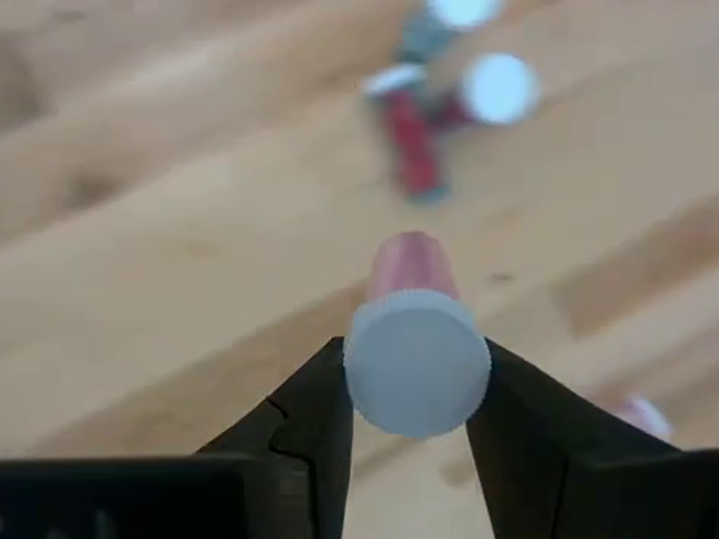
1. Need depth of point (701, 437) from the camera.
310 millimetres
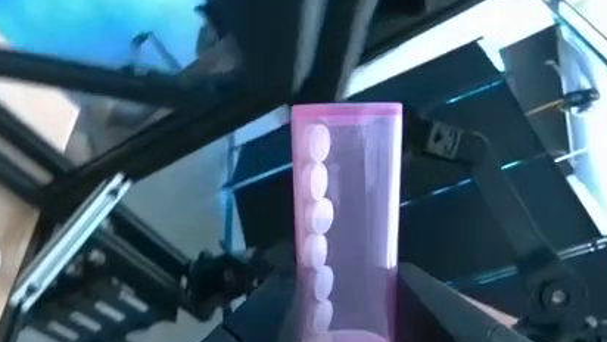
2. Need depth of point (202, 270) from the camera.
667 millimetres
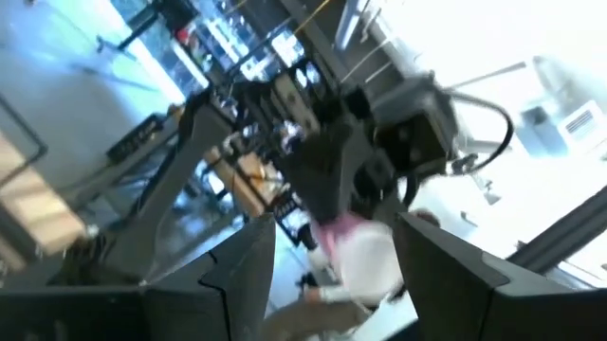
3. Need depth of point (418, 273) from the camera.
87 millimetres
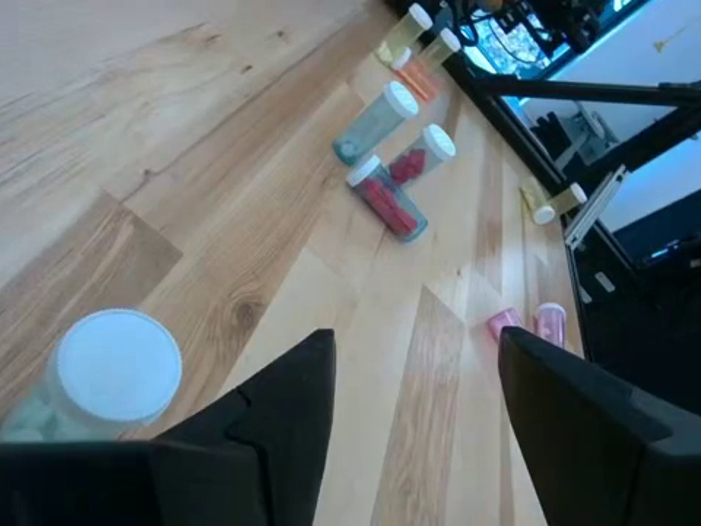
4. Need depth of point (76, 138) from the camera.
201 millimetres
